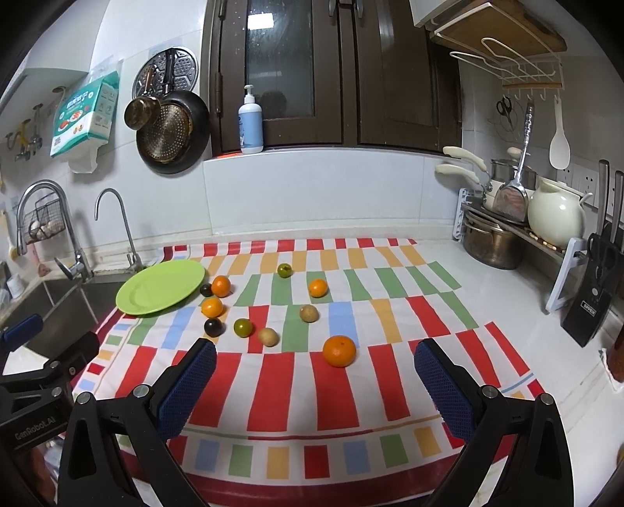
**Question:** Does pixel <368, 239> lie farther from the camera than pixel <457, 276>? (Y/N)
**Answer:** Y

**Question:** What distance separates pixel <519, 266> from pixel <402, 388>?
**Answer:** approx. 22.1 inches

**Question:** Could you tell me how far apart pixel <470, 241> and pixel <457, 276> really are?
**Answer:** approx. 6.5 inches

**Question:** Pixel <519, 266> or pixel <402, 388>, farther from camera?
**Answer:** pixel <519, 266>

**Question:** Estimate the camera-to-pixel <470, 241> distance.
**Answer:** approx. 22.0 inches

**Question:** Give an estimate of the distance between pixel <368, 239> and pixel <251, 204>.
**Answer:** approx. 12.8 inches

